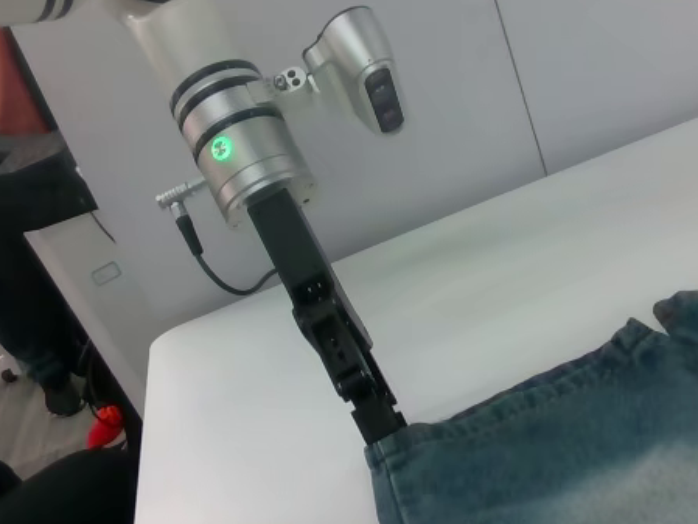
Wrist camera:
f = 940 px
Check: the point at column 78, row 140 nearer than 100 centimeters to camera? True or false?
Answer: True
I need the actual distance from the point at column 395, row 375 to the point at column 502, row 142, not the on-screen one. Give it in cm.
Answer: Somewhere around 34 centimeters.
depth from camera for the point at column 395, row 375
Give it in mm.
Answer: It's about 619 millimeters away.
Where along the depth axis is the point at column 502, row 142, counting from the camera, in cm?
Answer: I'd say 88 centimeters.
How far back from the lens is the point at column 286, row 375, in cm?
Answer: It's about 68 centimeters away.
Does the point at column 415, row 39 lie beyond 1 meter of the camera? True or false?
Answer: False
